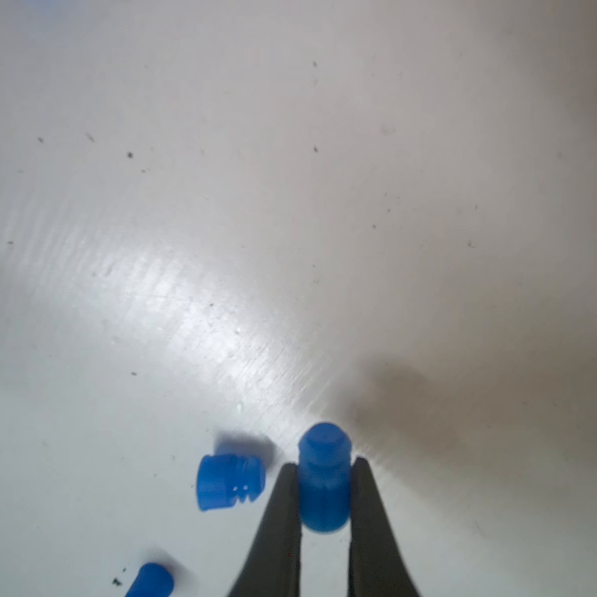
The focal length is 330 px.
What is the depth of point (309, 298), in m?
0.108
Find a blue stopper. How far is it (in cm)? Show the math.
Position in the image: (325, 442)
Endpoints: (298, 476), (349, 478)
Size in the image = √((349 - 298)² + (478 - 476)²) = 51 px
Real size ≈ 1.3 cm
Depth = focal length · real size / size in the image = 330 · 1.3 / 51 = 8.4 cm
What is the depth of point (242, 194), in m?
0.103
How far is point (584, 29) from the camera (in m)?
0.087
